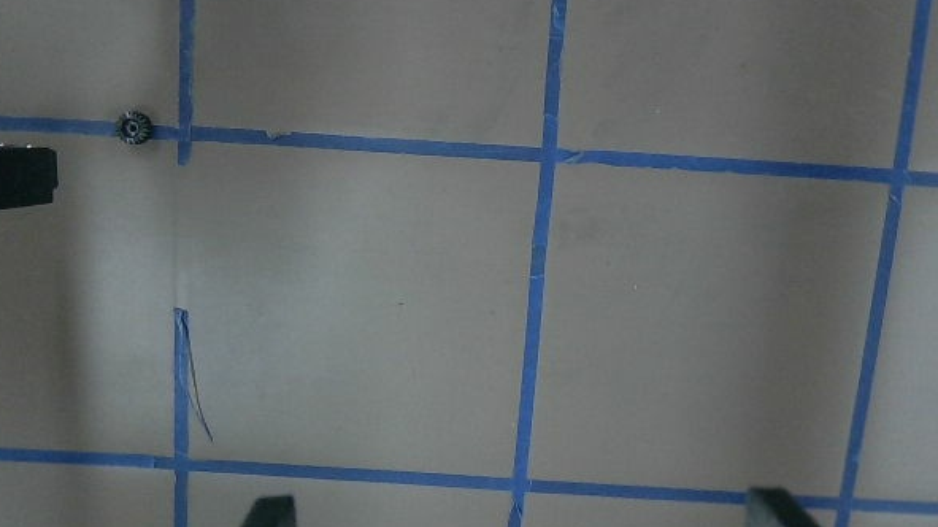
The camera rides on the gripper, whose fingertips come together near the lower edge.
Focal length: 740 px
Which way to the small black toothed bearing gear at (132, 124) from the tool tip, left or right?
left

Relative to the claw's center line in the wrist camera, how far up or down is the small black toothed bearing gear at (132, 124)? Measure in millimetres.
99 up

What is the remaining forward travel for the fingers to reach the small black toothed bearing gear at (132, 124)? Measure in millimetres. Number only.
351

